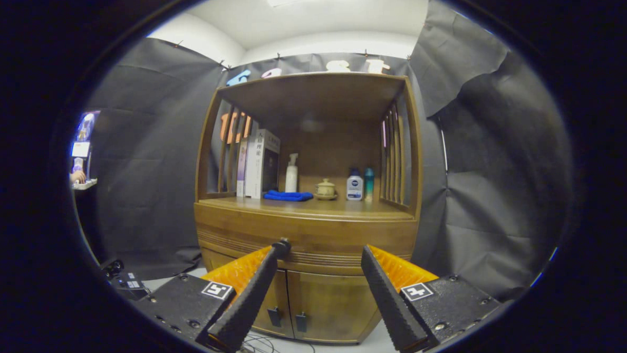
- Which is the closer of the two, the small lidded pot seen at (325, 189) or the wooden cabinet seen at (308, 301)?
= wooden cabinet
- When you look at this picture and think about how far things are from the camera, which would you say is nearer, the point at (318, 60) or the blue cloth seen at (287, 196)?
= blue cloth seen at (287, 196)
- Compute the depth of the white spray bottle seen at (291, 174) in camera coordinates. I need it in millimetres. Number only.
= 647
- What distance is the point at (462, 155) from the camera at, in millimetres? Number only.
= 594
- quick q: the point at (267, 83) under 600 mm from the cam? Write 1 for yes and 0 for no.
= 1
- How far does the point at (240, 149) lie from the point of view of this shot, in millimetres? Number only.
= 569
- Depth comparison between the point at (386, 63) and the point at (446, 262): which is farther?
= point at (386, 63)
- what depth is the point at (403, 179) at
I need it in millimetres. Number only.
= 380
